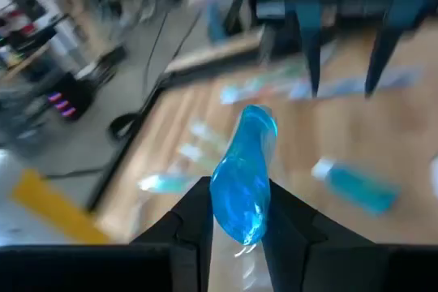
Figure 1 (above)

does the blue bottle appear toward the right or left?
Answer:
right
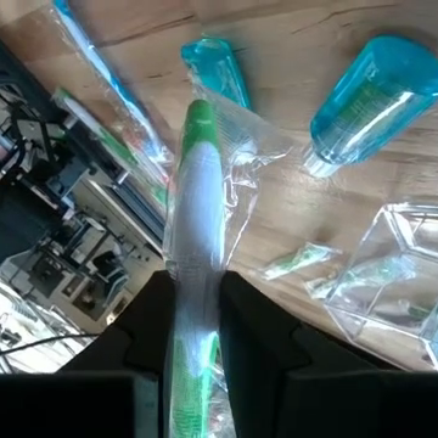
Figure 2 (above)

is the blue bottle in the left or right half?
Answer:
right
